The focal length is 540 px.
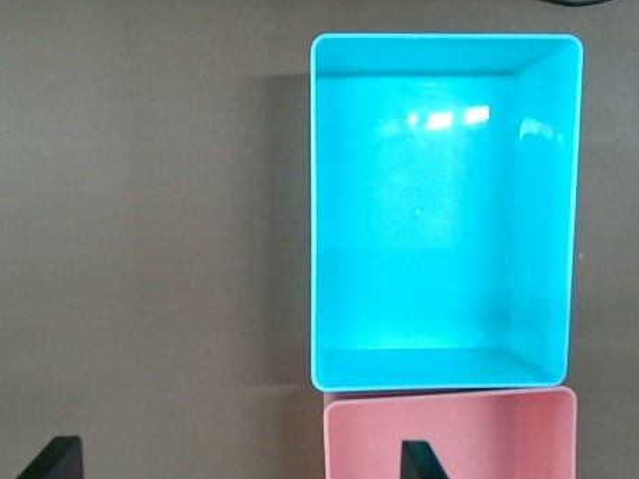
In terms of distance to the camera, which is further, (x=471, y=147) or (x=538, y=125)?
(x=471, y=147)

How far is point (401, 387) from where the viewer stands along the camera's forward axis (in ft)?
1.653

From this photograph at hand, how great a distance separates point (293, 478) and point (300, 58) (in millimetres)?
463

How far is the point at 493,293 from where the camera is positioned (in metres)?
0.612

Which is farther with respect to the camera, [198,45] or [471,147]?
[471,147]

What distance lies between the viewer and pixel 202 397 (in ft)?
1.931

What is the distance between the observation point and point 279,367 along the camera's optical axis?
59.5cm

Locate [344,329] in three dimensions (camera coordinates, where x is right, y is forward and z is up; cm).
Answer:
(2.6, 60.0, -10.0)

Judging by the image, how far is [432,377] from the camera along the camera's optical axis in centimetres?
52.8

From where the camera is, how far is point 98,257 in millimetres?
567

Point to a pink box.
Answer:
(495, 457)

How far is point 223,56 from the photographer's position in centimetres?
56.6

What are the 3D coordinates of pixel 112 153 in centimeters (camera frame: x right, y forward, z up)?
(-21.8, 56.1, 9.1)

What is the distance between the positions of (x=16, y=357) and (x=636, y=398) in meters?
0.699

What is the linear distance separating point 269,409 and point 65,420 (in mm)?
228

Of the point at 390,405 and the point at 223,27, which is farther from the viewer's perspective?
the point at 390,405

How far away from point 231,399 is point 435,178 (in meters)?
0.330

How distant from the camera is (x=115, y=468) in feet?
1.918
